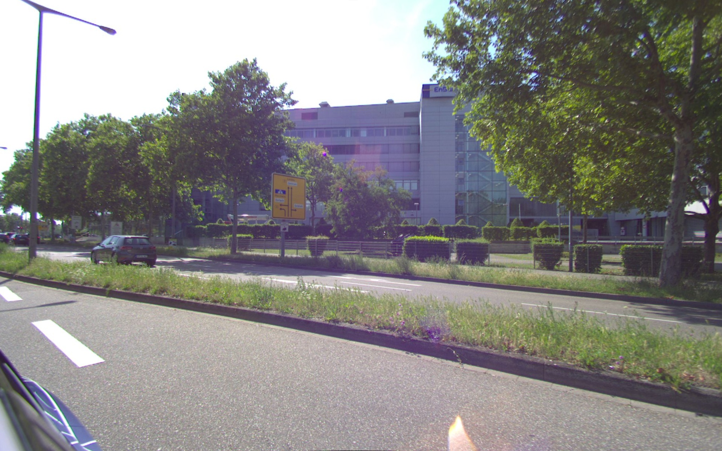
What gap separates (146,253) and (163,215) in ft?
69.6

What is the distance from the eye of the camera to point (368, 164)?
77.9m

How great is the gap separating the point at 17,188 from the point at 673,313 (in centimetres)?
7270

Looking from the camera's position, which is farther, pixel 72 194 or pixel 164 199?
pixel 72 194

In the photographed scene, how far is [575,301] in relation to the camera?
31.8 feet

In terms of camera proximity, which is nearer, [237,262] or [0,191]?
[237,262]

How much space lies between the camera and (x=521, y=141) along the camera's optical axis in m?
15.7

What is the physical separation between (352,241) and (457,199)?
30992 mm

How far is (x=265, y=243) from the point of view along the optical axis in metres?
46.3

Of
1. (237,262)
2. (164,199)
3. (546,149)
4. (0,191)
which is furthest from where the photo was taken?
(0,191)

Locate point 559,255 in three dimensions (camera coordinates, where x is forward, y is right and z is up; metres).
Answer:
(19.73, 10.74, -1.60)

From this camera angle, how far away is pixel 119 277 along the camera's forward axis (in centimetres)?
920

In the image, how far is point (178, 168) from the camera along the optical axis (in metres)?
22.9

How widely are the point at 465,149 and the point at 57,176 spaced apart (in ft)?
212

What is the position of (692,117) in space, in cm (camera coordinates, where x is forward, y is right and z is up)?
(1092, 981, 303)

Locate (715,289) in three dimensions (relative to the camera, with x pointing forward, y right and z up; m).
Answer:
(10.10, 9.70, -1.72)

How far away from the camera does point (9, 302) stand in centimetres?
805

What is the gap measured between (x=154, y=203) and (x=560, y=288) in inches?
1616

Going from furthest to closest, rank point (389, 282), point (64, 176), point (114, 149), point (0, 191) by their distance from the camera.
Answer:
point (0, 191), point (64, 176), point (114, 149), point (389, 282)

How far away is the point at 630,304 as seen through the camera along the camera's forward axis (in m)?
9.50

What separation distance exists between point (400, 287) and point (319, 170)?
4221 cm

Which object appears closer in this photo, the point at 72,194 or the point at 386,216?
the point at 386,216

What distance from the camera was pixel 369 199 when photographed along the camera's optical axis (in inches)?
1430
